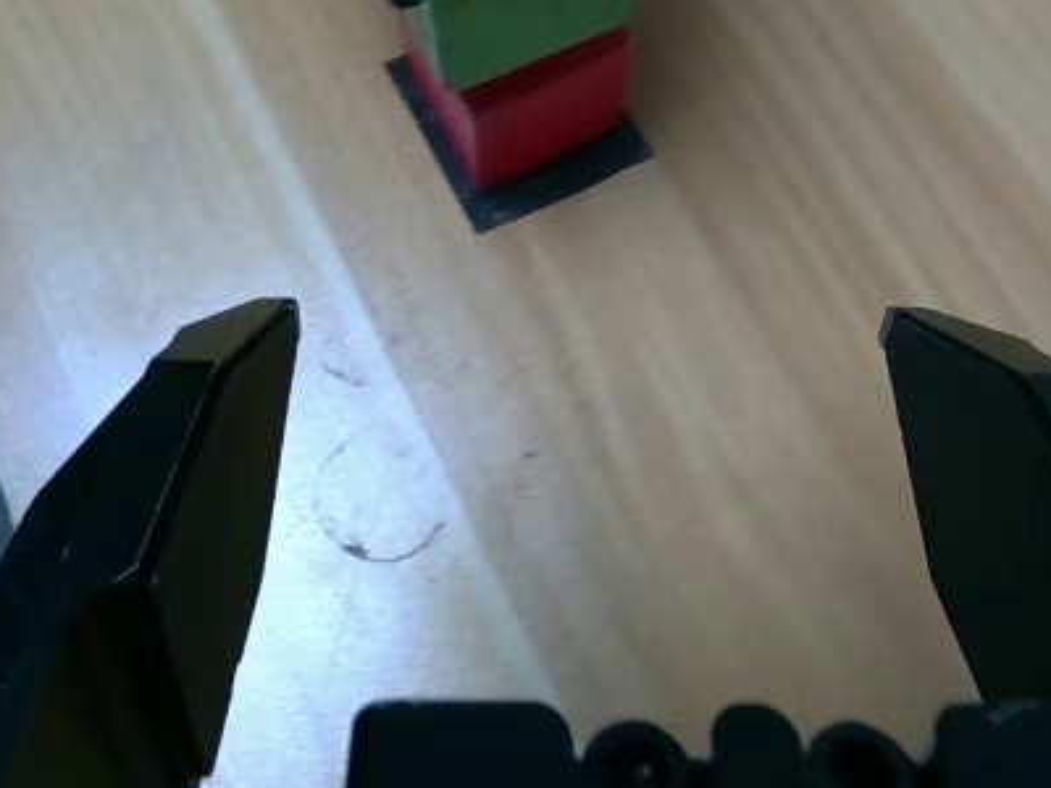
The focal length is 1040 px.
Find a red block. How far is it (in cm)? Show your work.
Location: (521, 119)
Opposite edges: (430, 104), (622, 113)
Apparent size = √((622 − 430)² + (113 − 104)²) = 192 px
Physical size ≈ 4.6 cm
Depth = focal length × physical size / apparent size = 1040 × 4.6 / 192 = 24.9 cm
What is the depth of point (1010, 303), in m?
0.244
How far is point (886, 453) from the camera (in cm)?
23.3
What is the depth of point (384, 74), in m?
0.261
